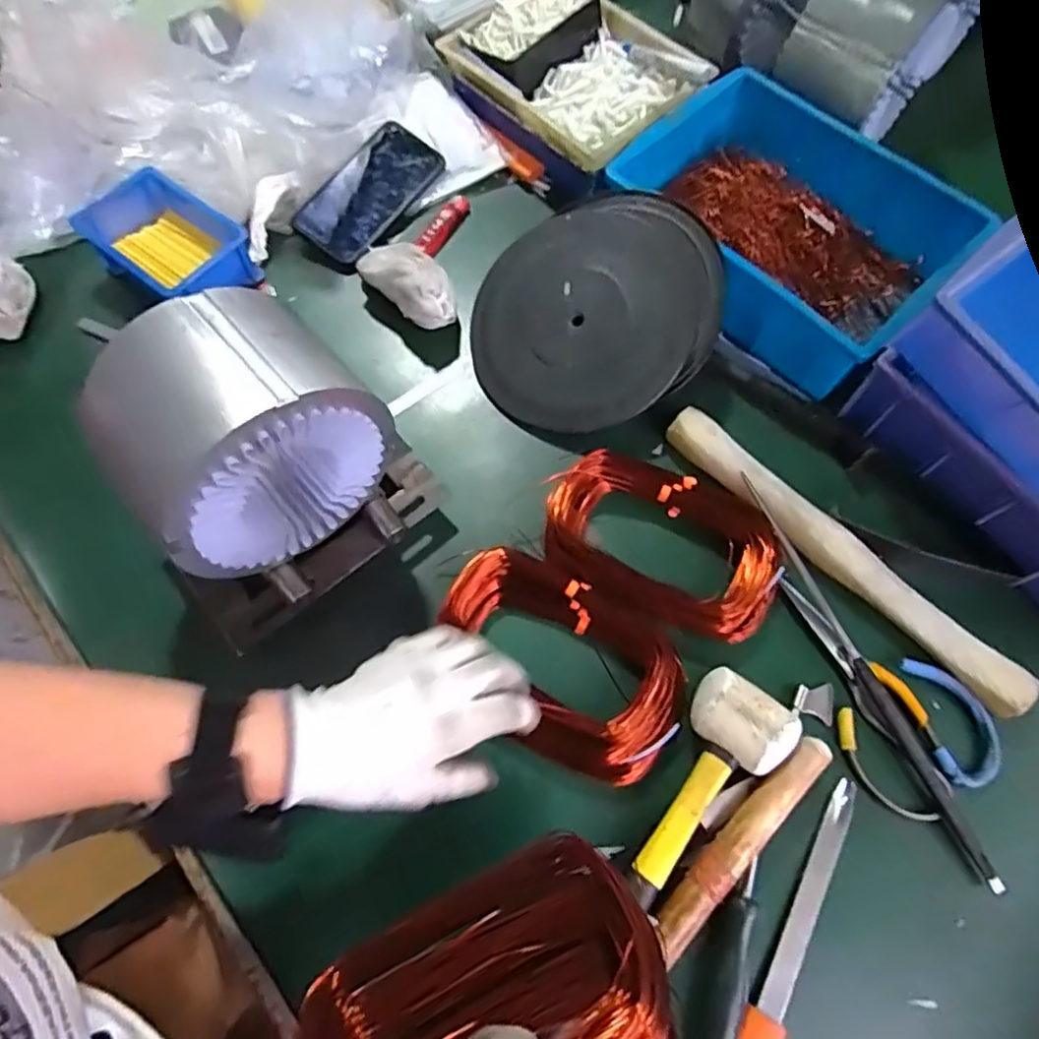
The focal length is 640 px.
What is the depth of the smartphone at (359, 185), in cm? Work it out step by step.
Edges: (423, 140), (316, 248)
Actual size across the line of sight ≈ 15.6 cm
Size in the image = √((423 - 316)² + (248 - 140)²) = 152 px
Depth = focal length · actual size / size in the image = 640 · 15.6 / 152 = 65.7 cm
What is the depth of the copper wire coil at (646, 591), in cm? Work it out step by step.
Edges: (548, 494), (775, 595)
Actual size across the line of sight ≈ 19.4 cm
Size in the image = √((775 - 548)² + (595 - 494)²) = 248 px
Depth = focal length · actual size / size in the image = 640 · 19.4 / 248 = 50.1 cm
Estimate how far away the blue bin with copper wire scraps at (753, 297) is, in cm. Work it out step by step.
Edges: (684, 101), (908, 323)
Actual size across the line of sight ≈ 29.4 cm
Size in the image = √((908 - 684)² + (323 - 101)²) = 315 px
Depth = focal length · actual size / size in the image = 640 · 29.4 / 315 = 59.7 cm
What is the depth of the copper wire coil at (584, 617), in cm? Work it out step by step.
Edges: (443, 599), (674, 734)
Actual size across the line of sight ≈ 19.8 cm
Size in the image = √((674 - 443)² + (734 - 599)²) = 268 px
Depth = focal length · actual size / size in the image = 640 · 19.8 / 268 = 47.3 cm
